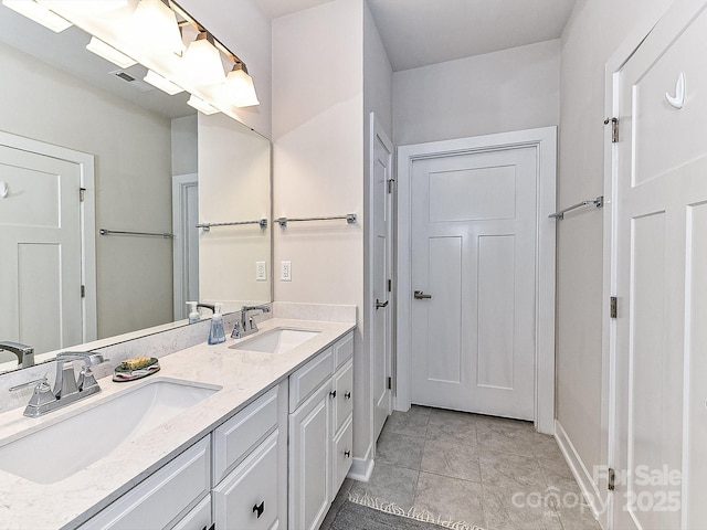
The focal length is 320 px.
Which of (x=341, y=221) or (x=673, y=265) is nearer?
(x=673, y=265)

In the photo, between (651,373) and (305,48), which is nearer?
(651,373)

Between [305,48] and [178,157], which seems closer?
[178,157]

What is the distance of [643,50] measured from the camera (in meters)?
1.16

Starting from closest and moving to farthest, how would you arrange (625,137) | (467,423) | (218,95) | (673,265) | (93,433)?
1. (93,433)
2. (673,265)
3. (625,137)
4. (218,95)
5. (467,423)

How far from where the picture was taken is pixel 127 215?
46.3 inches

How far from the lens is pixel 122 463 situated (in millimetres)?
610

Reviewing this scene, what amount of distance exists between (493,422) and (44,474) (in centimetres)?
249

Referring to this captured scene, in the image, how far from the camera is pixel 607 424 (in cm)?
141

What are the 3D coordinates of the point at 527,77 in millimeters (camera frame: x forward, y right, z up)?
(2246, 1223, 1316)

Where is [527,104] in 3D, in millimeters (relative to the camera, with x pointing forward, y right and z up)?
(2250, 1225, 1132)

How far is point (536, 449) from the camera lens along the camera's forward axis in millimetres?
2037

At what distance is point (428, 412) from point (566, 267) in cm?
146

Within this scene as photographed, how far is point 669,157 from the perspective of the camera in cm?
104

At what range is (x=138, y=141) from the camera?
3.93 feet

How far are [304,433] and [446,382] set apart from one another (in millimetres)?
1644

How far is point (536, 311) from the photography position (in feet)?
7.47

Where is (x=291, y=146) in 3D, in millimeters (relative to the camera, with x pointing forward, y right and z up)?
(1895, -370, 704)

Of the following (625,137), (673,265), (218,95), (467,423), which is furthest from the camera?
(467,423)

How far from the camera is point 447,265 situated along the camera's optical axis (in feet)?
8.25

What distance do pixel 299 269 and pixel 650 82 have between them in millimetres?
1709

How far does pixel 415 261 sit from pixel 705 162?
1803mm

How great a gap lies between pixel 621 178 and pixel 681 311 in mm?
644
